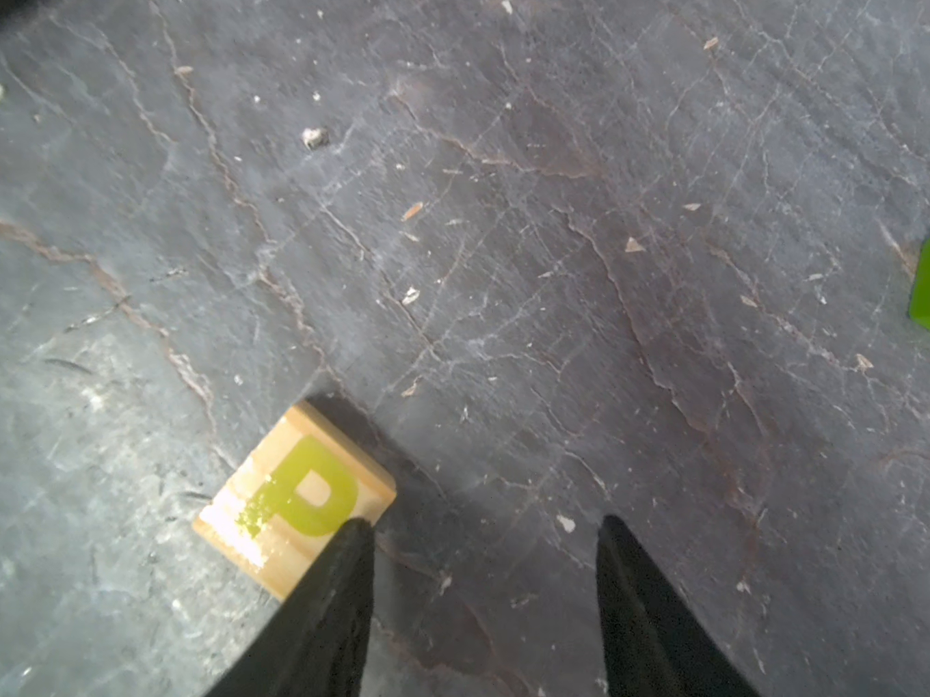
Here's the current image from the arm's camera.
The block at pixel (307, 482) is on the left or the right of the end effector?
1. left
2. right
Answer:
1.
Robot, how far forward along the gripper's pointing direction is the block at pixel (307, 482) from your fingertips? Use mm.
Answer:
9 mm
